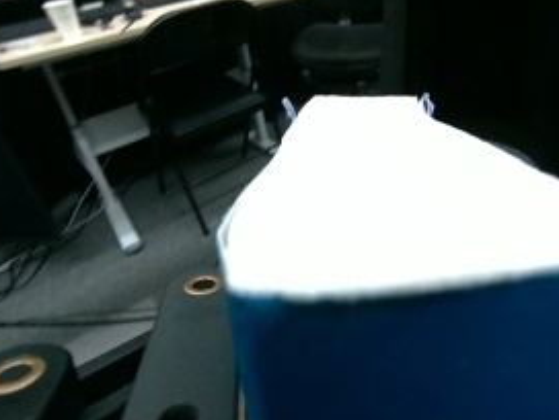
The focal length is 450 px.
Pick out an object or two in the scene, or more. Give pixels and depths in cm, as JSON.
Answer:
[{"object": "blue book", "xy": [438, 318], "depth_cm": 4.5}]

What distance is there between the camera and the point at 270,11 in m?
2.01

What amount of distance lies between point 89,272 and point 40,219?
0.24 metres

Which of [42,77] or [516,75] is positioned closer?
[516,75]

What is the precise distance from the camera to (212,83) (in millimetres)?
1821

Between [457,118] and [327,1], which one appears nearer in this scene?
[457,118]

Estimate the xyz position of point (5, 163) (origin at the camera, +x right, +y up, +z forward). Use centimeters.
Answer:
(-83.3, 14.0, 148.9)

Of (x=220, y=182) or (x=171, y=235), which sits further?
(x=220, y=182)

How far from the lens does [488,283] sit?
1.75 inches

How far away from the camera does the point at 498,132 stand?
1.43 metres

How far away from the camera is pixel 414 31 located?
1.36m

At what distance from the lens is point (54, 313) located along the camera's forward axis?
58.88 inches

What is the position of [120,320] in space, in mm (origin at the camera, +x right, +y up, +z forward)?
(-478, -335, 1416)

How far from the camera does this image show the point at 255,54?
1.92m

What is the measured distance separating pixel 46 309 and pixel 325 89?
4.595 ft

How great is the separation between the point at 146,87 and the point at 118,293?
66.8 centimetres

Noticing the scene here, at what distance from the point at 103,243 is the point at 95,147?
0.38m

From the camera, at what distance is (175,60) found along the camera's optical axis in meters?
1.47
